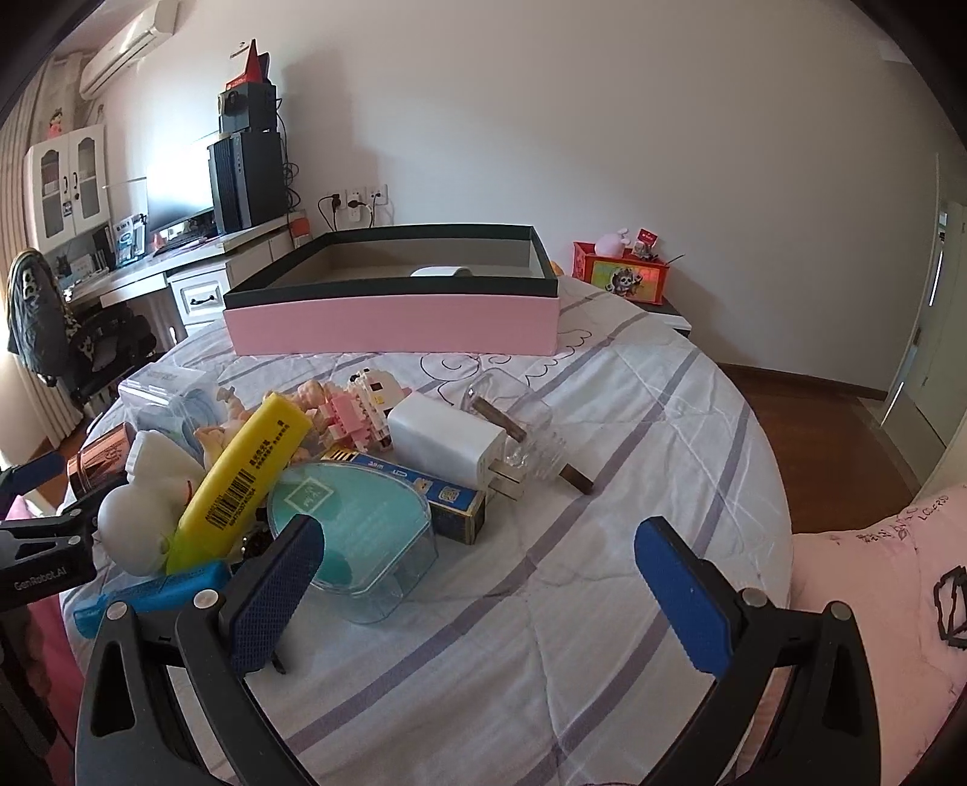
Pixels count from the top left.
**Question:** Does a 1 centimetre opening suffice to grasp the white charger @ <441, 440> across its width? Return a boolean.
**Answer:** false

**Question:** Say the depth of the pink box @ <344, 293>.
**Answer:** 25.4 centimetres

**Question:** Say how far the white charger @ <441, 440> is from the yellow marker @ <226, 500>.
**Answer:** 9.3 centimetres

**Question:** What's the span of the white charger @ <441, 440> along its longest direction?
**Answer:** 6.0 centimetres

